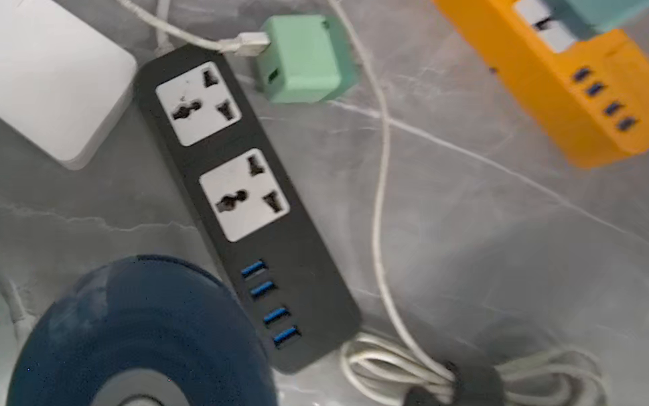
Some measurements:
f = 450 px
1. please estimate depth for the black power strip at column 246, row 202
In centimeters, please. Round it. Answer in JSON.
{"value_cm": 22}
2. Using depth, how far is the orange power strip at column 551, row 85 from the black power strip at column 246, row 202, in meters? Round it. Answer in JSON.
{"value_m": 0.18}
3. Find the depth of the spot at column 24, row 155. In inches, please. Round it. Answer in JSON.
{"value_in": 8}
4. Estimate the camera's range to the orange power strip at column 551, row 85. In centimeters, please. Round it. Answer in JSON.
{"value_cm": 29}
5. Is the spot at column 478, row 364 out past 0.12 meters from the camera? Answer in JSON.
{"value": true}
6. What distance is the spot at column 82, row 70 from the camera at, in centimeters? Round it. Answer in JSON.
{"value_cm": 21}
